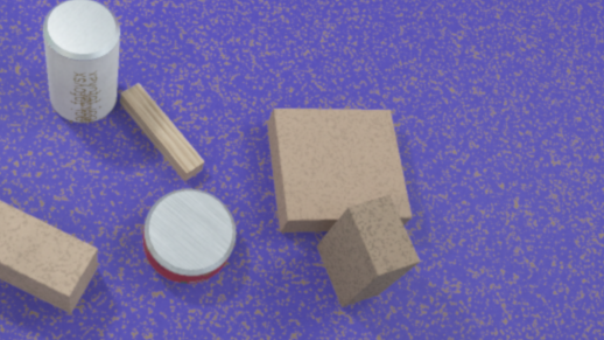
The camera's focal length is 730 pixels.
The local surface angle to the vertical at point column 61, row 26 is 90°.
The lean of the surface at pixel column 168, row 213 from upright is 90°.
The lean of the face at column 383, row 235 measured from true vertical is 90°.
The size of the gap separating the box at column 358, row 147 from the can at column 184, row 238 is 0.051 m.
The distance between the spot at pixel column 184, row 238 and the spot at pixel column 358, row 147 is 0.207 m.
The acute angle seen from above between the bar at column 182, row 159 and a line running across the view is 48°.
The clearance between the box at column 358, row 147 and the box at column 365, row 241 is 0.005 m.
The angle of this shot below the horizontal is 61°.
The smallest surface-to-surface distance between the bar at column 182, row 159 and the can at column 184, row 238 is 0.021 m.
